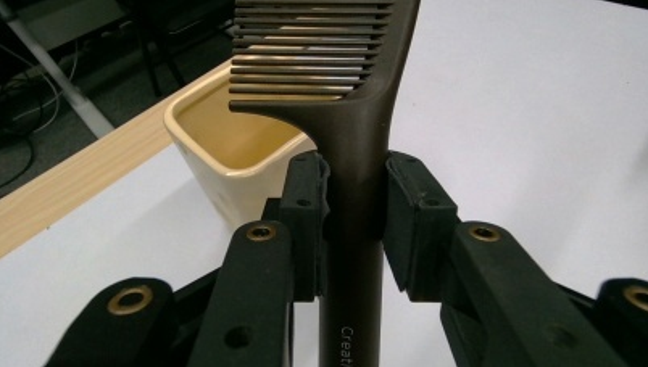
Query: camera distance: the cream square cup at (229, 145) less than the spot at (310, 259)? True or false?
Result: False
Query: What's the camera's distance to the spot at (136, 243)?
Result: The camera is 27.1 centimetres from the spot at (136, 243).
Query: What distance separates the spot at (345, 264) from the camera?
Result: It's about 9.8 centimetres away.
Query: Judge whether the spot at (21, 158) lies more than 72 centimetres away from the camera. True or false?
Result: True
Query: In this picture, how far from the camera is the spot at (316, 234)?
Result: The depth is 7.8 centimetres.
